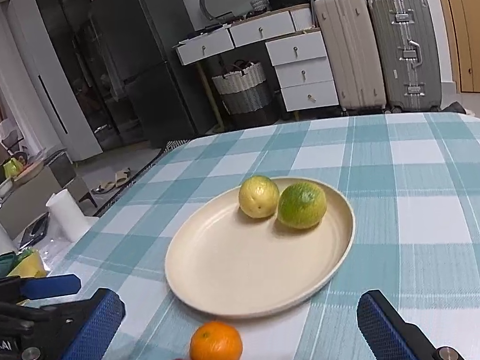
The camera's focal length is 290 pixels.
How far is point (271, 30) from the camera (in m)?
1.508
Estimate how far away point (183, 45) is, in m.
1.765
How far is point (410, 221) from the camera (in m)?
0.263
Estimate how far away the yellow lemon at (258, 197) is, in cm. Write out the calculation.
True size ≈ 5.0 cm
Endpoints: (258, 175), (258, 219)
Size in the image = 219 - 175 = 44 px
Distance = focal length · true size / size in the image = 290 · 5.0 / 44 = 33.0 cm
